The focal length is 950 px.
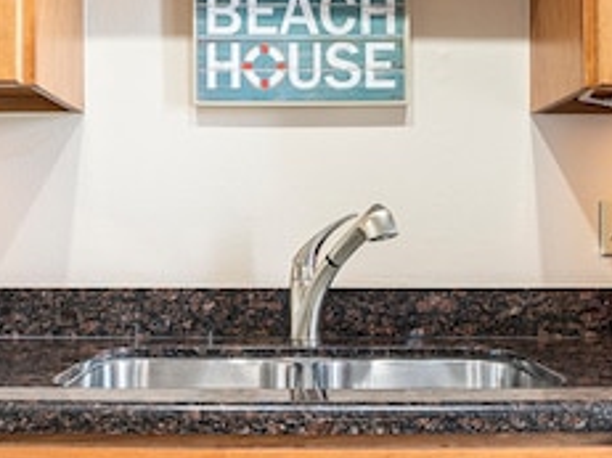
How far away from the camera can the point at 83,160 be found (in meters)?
1.78

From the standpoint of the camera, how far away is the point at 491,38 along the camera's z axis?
180cm

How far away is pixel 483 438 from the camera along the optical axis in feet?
3.66

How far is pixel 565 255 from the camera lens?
1.80m

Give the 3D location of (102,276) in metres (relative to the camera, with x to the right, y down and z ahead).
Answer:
(-0.38, 0.09, 1.78)

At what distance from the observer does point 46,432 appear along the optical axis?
1.10m

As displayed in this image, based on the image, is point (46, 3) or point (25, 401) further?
point (46, 3)

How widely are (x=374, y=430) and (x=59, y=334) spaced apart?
2.77ft

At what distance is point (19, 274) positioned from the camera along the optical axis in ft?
5.81

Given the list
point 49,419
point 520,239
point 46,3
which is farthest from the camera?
point 520,239

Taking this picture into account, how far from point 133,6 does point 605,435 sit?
1.15m

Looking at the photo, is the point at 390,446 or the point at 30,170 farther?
the point at 30,170

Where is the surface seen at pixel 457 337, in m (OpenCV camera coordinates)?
(0.28, 0.20, 1.76)

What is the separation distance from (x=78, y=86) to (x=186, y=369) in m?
0.55

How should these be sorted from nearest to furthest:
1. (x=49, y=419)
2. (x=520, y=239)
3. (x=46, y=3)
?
(x=49, y=419)
(x=46, y=3)
(x=520, y=239)

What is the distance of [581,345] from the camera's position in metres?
1.68

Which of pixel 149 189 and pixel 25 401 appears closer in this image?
pixel 25 401

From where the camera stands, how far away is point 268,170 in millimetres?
1789

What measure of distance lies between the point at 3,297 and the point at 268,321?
0.49 m

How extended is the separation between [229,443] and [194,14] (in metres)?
0.93

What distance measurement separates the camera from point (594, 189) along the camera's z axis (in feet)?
5.91

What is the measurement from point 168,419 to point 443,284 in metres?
0.83

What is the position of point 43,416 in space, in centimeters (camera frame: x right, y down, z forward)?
(-31, 22, 109)
